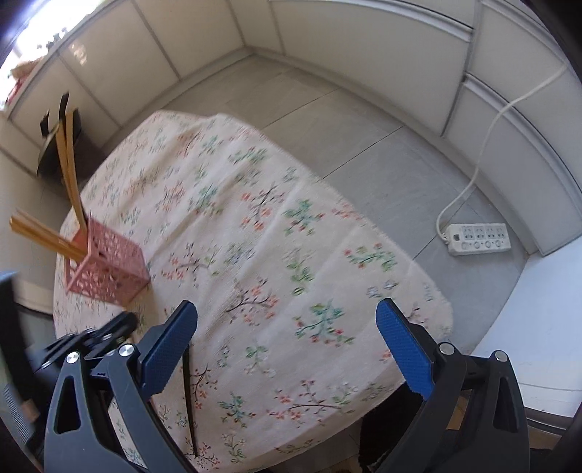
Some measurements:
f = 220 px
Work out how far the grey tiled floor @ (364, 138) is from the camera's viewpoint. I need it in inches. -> 22.8 inches
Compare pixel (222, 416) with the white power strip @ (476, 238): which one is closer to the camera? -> Pixel (222, 416)
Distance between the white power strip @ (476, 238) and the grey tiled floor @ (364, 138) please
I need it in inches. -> 16.4 inches
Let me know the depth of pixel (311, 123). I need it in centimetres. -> 63.9 centimetres
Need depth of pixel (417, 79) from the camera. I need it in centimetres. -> 36.7 centimetres
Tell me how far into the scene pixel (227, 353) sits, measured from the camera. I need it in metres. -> 0.201 metres
